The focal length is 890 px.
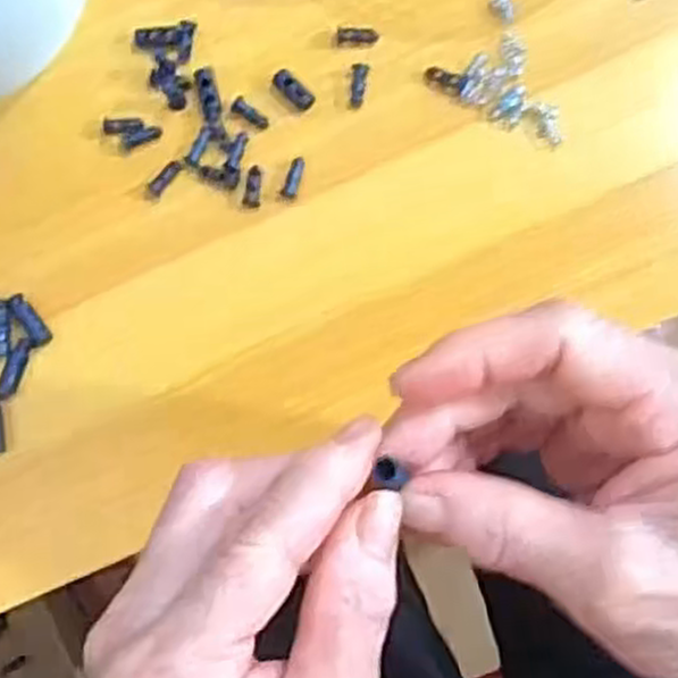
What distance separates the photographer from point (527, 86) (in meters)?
0.352

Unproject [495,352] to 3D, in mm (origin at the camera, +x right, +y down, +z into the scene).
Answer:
(38, 3, 221)

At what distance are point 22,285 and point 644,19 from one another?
270mm

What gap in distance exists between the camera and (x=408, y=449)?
0.236 m

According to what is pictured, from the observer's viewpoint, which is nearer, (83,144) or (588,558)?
(588,558)

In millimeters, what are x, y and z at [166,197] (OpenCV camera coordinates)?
(-70, -58, 359)

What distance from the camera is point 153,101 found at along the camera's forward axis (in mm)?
366

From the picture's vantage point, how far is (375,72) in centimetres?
35.8

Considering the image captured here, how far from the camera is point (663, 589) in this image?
0.213m

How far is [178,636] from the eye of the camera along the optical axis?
7.89 inches

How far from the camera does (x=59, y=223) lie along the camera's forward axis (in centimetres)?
36.1

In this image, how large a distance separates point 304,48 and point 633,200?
143 millimetres

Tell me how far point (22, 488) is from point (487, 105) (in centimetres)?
23.9

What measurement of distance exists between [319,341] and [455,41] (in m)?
0.132

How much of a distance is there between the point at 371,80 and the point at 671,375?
194mm

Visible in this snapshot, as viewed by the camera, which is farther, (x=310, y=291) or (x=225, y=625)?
(x=310, y=291)

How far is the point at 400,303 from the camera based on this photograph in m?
0.349

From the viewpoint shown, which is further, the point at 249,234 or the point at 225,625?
the point at 249,234

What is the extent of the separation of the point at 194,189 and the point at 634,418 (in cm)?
20.8

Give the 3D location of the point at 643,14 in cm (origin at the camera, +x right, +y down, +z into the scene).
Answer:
(12.0, -12.9, 35.4)

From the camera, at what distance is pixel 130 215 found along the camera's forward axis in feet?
1.179
